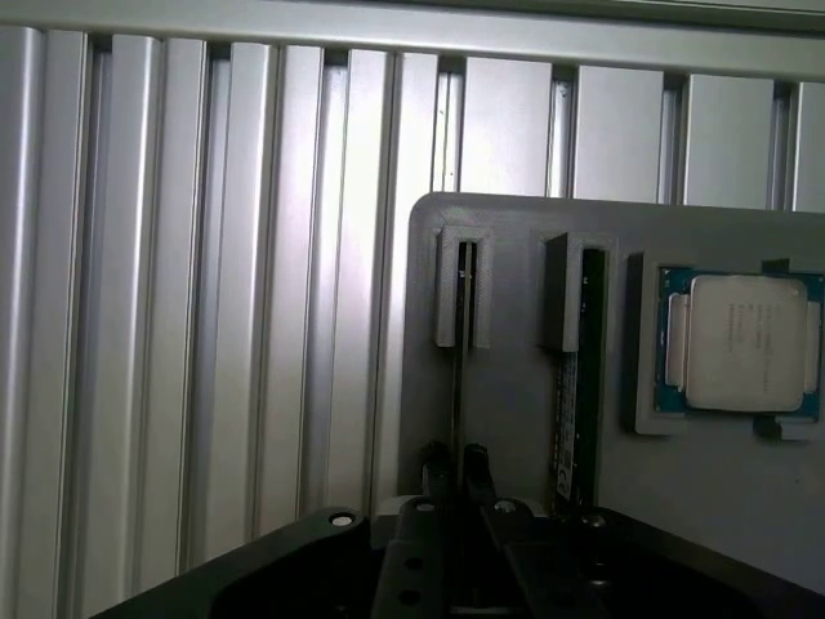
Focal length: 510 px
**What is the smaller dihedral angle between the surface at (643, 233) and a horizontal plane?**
6°.

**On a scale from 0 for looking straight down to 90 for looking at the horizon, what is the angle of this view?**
2°.

